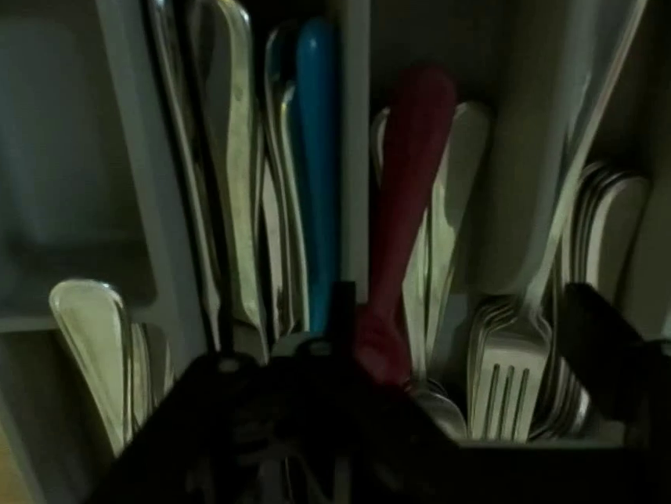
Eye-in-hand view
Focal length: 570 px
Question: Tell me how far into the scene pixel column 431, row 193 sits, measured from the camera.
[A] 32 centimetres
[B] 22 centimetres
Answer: [B] 22 centimetres

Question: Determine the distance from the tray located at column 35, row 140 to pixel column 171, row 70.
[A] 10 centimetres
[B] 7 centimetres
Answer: [B] 7 centimetres

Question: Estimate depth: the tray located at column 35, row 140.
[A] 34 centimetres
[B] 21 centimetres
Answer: [B] 21 centimetres

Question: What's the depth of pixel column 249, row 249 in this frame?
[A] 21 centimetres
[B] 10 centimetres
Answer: [A] 21 centimetres

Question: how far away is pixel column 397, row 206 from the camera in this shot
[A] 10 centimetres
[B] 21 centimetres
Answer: [B] 21 centimetres

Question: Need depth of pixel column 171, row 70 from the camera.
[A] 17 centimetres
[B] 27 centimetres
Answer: [A] 17 centimetres

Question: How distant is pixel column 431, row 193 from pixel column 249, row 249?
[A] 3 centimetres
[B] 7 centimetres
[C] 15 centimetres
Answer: [B] 7 centimetres

